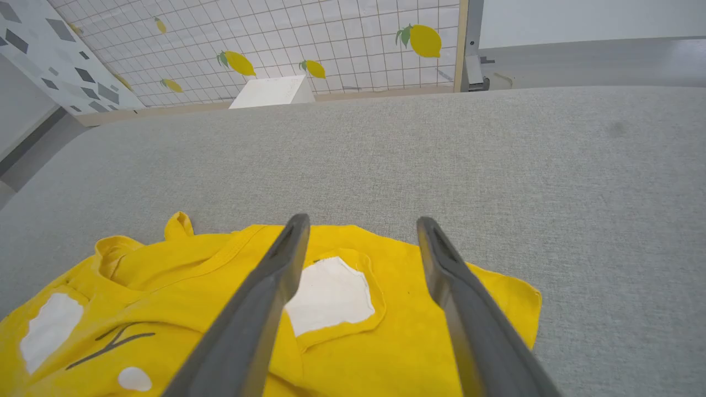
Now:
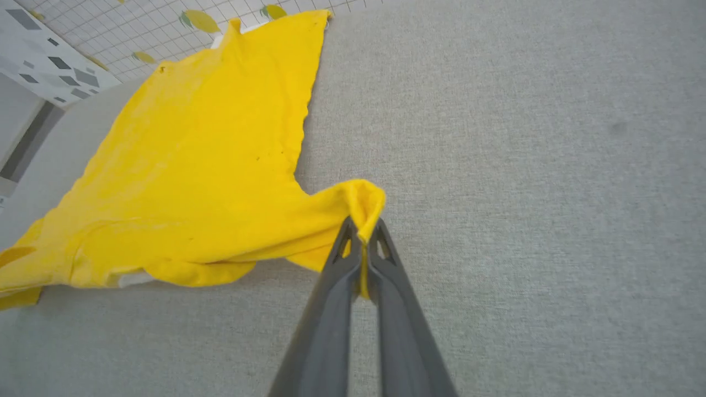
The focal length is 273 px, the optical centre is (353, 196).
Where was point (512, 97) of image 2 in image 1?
[637, 250]
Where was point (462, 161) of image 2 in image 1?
[589, 330]
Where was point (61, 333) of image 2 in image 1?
out of view
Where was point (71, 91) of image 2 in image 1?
[89, 103]
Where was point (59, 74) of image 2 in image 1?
[82, 85]
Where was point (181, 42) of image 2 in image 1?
[213, 78]
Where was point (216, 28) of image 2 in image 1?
[252, 72]
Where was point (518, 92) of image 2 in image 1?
[643, 243]
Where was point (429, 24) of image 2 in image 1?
[516, 132]
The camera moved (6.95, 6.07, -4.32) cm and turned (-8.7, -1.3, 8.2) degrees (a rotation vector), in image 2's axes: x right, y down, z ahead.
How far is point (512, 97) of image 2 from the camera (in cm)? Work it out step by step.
Same point in image 1: (637, 250)
Lens distortion: too large to triangulate
Depth by eye ≈ 21.6 cm
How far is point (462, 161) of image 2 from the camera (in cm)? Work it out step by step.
Same point in image 1: (589, 330)
Lens distortion: too large to triangulate
Depth by eye ≈ 20.4 cm
